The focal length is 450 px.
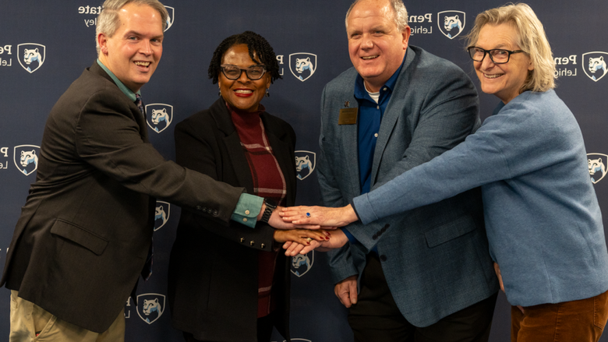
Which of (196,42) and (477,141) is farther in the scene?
(196,42)

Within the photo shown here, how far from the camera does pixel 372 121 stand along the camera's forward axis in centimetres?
229

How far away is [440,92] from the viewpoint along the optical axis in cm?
214

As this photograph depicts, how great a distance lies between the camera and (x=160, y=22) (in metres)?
2.28

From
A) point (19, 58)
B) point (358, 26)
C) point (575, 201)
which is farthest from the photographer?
point (19, 58)

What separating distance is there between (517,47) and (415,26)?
118cm

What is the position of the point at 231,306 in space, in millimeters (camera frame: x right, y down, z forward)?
(-365, 687, 2287)

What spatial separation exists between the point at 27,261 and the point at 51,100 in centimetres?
140

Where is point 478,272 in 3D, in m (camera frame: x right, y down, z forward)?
(0.83, 0.48, 2.14)

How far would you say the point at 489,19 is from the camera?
199 centimetres

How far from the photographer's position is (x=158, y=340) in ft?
10.2

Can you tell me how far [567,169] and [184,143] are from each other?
175 cm

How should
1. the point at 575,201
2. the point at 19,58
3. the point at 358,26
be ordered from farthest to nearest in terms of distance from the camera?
the point at 19,58 → the point at 358,26 → the point at 575,201

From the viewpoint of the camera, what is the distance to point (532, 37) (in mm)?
1869

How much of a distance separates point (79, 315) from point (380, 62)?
1.78 metres

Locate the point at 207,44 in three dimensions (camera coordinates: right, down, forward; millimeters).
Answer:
(-636, -840, 2984)

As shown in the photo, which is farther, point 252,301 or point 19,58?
point 19,58

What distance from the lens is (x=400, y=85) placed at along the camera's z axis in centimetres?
222

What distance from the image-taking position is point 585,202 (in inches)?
72.6

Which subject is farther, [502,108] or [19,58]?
[19,58]

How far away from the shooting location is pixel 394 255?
2156mm

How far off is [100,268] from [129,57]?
3.22ft

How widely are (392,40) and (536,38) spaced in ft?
2.11
